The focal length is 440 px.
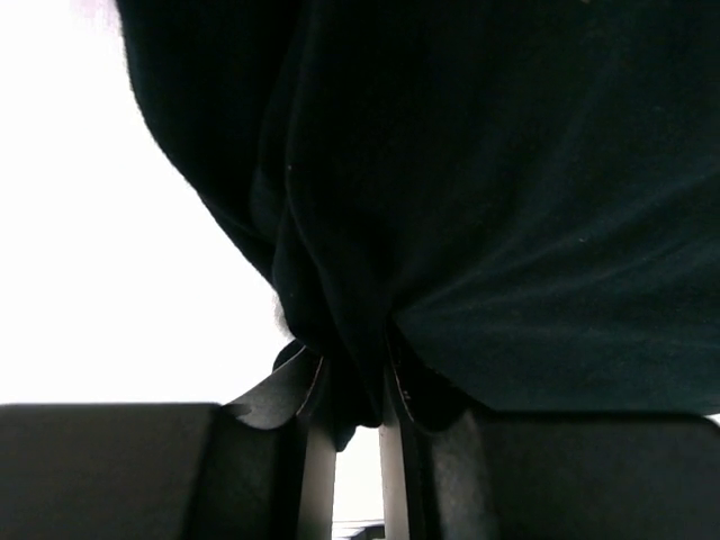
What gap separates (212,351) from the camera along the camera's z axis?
0.167m

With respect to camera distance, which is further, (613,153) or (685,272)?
(685,272)

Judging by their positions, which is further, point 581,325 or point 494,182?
point 581,325

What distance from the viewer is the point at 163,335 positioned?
156 millimetres

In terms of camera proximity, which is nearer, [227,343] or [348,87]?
[348,87]

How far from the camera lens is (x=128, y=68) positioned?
0.277 feet

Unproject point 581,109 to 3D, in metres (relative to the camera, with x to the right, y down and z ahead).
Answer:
(0.052, -0.039, 0.103)

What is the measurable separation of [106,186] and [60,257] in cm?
3.1

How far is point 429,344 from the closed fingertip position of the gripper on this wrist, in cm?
3.6

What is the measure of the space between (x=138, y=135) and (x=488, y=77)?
0.265 feet

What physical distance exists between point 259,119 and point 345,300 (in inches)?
1.95

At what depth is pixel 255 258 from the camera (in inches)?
4.82

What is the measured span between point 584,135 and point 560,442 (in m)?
0.098

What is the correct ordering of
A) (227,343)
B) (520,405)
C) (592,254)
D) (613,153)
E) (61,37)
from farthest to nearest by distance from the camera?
(520,405), (227,343), (592,254), (613,153), (61,37)

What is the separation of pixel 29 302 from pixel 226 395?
3.30 inches

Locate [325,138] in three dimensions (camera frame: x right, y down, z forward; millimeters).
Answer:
(-8, -31, 100)

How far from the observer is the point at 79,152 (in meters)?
0.102

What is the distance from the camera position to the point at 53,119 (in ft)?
0.315

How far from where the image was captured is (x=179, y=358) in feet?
0.546

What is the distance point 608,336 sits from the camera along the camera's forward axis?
0.177 metres

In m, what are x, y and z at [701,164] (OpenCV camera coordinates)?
(0.090, -0.029, 0.115)

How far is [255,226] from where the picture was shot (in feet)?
0.373

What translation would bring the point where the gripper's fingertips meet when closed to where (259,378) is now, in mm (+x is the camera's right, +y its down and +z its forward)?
(-42, 26, 35)

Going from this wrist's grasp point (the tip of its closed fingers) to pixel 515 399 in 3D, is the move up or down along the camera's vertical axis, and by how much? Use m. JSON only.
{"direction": "down", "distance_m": 0.041}

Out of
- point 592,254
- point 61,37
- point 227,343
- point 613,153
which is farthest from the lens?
point 227,343

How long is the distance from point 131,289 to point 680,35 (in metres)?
0.156

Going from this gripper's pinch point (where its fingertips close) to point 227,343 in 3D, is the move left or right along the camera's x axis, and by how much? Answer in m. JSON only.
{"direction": "left", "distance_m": 0.048}
